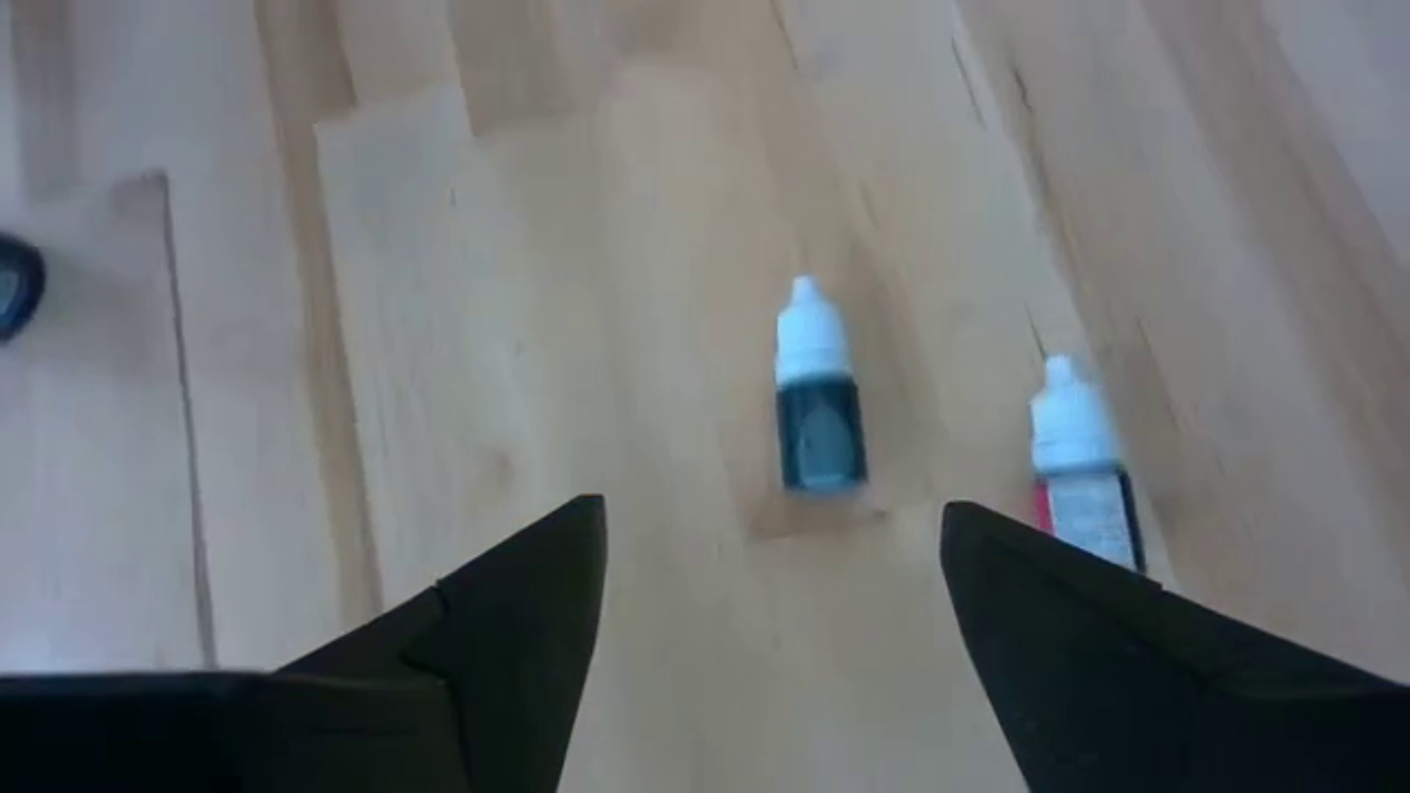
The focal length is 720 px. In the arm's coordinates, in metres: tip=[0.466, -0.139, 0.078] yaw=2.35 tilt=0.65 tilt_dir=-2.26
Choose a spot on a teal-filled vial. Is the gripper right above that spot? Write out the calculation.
Teal-filled vial: pixel (820, 413)
Spot straight below the gripper: (777, 558)
Gap right in the image ~ 0.010 m
Gap up in the image ~ 0.028 m
Image right, in the arm's axes = (cos(yaw), sin(yaw)) = (cos(2.35), sin(2.35)) = (-0.703, 0.711)
Image up, in the arm's axes = (-sin(yaw), cos(yaw)) = (-0.711, -0.703)
Move = gap right * image right + gap up * image up = 0.010 * (-0.703, 0.711) + 0.028 * (-0.711, -0.703) = (-0.027, -0.013) m
Target = tip + move = (0.466, -0.139) + (-0.027, -0.013) = (0.439, -0.152) m
Length of the move = sqrt((-0.027)**2 + (-0.013)**2) = 0.030 m
Lined up (within 0.02 m)? 0.030 >= 0.02, so no
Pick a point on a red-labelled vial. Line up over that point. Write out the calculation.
Red-labelled vial: pixel (1078, 476)
Spot straight below the gripper: (777, 558)
Gap right in the image ~ 0.062 m
Gap up in the image ~ 0.013 m
Image right, in the arm's axes = (cos(yaw), sin(yaw)) = (cos(2.35), sin(2.35)) = (-0.703, 0.711)
Image up, in the arm's axes = (-sin(yaw), cos(yaw)) = (-0.711, -0.703)
Move = gap right * image right + gap up * image up = 0.062 * (-0.703, 0.711) + 0.013 * (-0.711, -0.703) = (-0.053, 0.035) m
Target = tip + move = (0.466, -0.139) + (-0.053, 0.035) = (0.413, -0.104) m
Length of the move = sqrt((-0.053)**2 + 0.035**2) = 0.064 m
Lined up before the move (within 0.02 m)? 0.064 >= 0.02, so no
